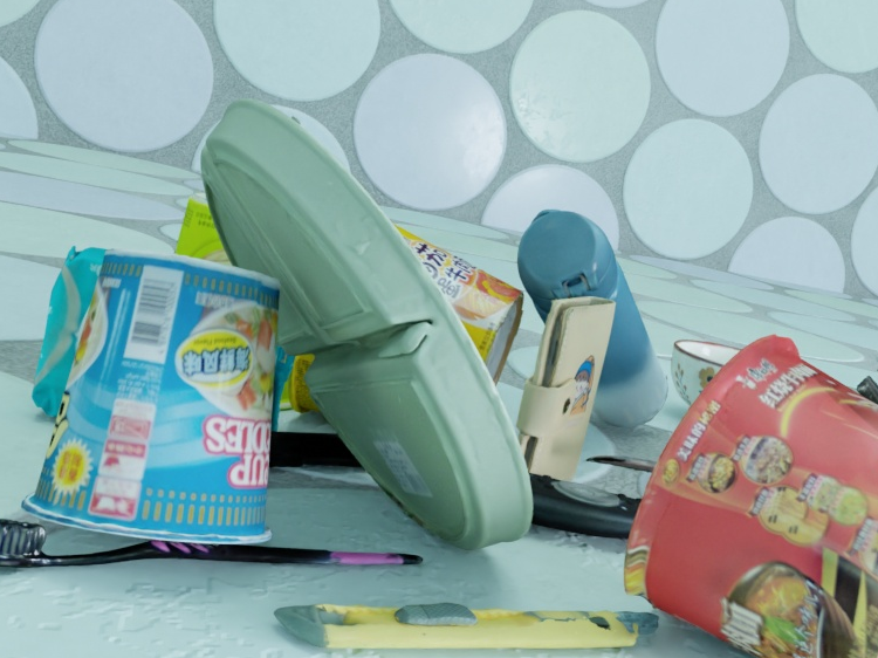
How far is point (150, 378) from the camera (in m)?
0.40
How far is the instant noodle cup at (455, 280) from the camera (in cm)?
67.9
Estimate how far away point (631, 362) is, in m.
0.71
